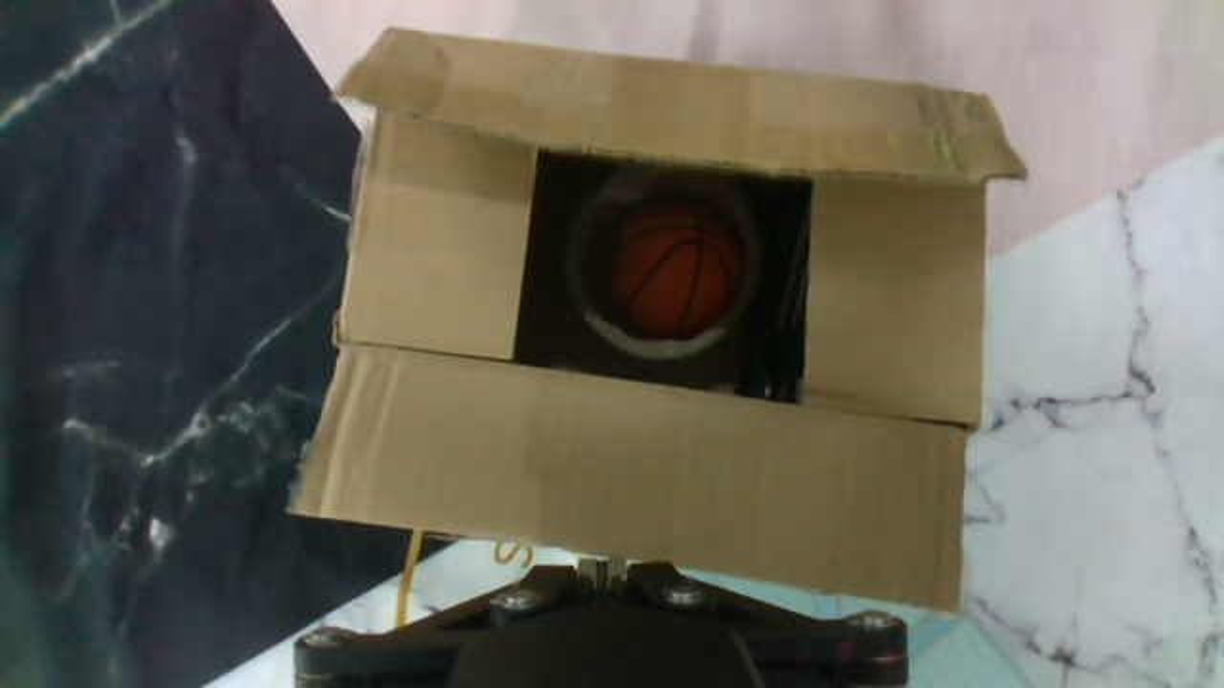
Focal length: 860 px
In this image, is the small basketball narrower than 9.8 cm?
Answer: Yes
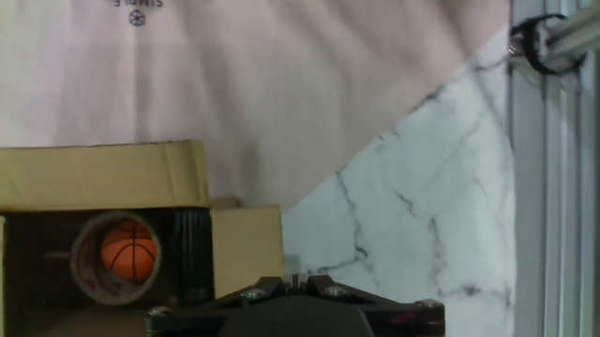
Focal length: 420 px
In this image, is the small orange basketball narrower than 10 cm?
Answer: Yes
